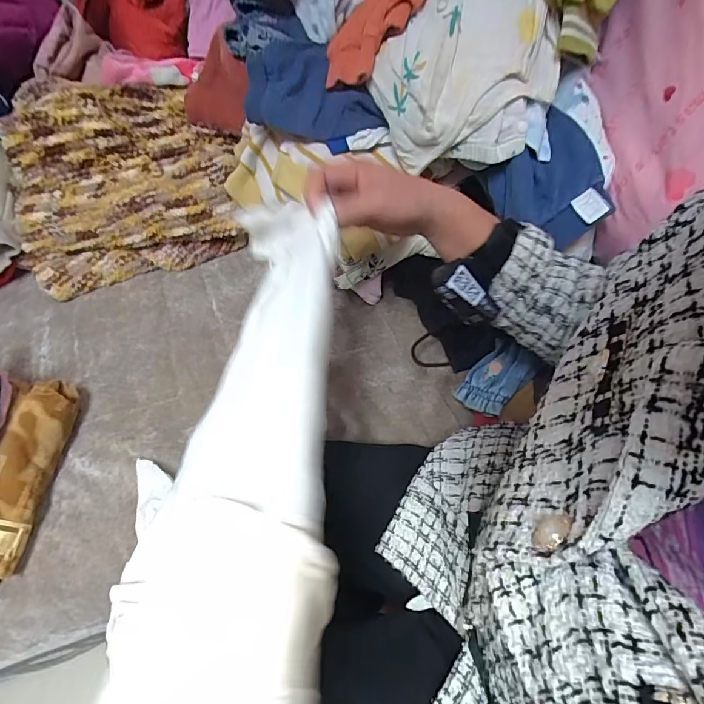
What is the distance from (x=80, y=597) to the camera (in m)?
0.513

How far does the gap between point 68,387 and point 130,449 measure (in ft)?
0.388

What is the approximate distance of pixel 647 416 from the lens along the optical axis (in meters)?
0.179

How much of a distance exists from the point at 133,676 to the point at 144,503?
0.279 metres

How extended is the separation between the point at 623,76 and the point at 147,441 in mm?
714

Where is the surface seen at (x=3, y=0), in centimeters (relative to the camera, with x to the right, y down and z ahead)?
(-57.5, -57.9, 75.9)

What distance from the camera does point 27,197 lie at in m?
0.682

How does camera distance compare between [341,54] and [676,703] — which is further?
[341,54]

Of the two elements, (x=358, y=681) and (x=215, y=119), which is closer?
(x=358, y=681)

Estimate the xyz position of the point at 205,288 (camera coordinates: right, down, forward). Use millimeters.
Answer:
(-238, -101, 724)

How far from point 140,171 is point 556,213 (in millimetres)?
577

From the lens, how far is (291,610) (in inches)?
8.95

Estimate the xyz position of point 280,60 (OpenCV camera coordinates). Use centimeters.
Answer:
(-8.3, -33.8, 53.0)

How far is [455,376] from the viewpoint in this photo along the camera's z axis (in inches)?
24.00

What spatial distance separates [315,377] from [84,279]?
1.939ft

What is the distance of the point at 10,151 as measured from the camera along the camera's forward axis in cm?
65.7

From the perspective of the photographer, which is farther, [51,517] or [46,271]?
[46,271]

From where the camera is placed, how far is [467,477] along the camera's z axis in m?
0.434

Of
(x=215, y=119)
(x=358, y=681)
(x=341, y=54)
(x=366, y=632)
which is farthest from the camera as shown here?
(x=215, y=119)

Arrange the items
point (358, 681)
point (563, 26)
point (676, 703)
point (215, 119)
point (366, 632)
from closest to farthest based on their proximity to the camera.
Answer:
point (676, 703) → point (358, 681) → point (366, 632) → point (563, 26) → point (215, 119)

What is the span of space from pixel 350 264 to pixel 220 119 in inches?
13.07

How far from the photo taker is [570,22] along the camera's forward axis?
450 millimetres

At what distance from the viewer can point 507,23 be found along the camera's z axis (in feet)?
1.570
